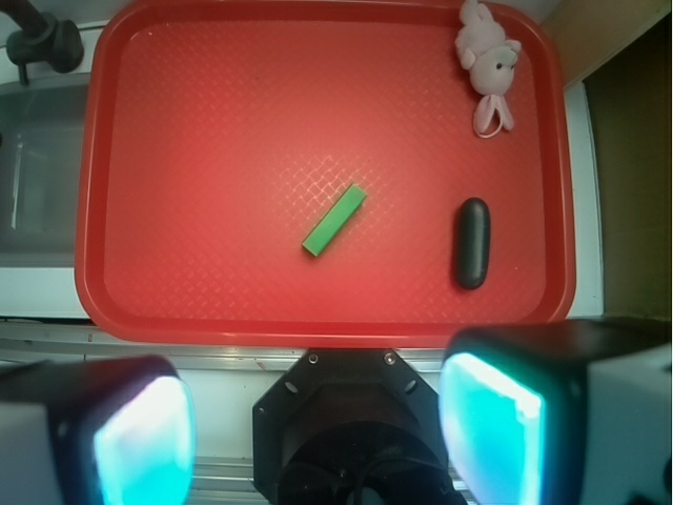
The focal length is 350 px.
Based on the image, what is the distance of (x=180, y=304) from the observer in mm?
284

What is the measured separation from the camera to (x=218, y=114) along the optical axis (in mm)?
293

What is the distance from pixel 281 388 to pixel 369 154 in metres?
0.204

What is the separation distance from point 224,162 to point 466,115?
0.214 m

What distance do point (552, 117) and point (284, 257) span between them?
26.6 cm

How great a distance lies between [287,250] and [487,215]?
0.532 feet

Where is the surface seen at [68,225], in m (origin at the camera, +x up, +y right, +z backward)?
(0.028, -0.217, -0.288)

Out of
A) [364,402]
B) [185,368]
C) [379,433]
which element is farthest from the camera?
[185,368]

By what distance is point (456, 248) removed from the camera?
287 mm

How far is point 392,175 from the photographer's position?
0.294m

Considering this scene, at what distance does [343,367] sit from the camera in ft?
0.884

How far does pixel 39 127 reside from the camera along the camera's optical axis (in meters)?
0.293

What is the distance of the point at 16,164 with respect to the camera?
29.0 centimetres

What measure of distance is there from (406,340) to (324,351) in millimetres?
66

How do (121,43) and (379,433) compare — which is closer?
(379,433)

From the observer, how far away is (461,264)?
27.5 centimetres

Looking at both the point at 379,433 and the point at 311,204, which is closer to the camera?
the point at 379,433

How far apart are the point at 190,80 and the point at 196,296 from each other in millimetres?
187

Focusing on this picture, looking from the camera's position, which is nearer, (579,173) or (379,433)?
(379,433)

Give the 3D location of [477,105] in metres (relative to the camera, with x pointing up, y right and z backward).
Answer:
(0.135, 0.140, -0.300)

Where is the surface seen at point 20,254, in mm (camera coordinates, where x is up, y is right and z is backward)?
(3, -263, -285)

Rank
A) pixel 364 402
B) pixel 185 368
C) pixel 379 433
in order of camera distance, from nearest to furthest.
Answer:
pixel 379 433 → pixel 364 402 → pixel 185 368

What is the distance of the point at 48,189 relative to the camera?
289mm
